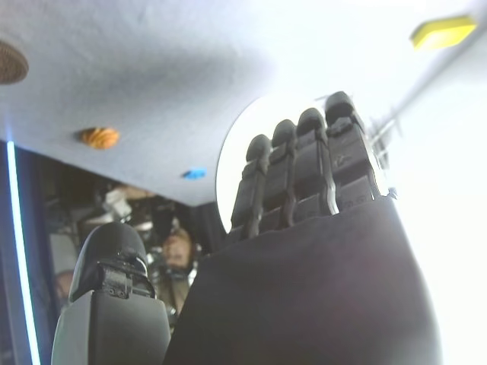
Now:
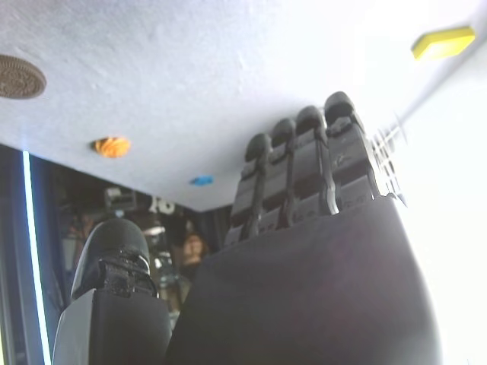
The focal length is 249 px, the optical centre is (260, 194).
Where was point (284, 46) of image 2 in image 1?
[281, 32]
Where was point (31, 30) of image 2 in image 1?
[10, 7]
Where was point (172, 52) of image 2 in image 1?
[163, 35]
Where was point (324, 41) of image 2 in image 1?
[322, 28]
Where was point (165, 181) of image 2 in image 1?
[156, 174]
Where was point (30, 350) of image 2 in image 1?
[18, 349]
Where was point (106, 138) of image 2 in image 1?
[94, 129]
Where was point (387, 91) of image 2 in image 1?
[383, 83]
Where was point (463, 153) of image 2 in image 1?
[458, 147]
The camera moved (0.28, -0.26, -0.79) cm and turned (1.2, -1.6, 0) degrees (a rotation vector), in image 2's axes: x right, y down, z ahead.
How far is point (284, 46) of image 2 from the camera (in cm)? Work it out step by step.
Match in image 1: (281, 32)
Lens distortion: small
With the camera's turn undone = (281, 32) rotated by (-1.2, 1.6, 0) degrees = (288, 39)
Parallax in y = 39 - 46 = -7 px, too small to triangulate
Depth by eye: about 25.3 cm
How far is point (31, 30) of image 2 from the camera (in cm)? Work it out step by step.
Match in image 1: (10, 7)
Lens distortion: too large to triangulate
Depth by eye: about 16.5 cm
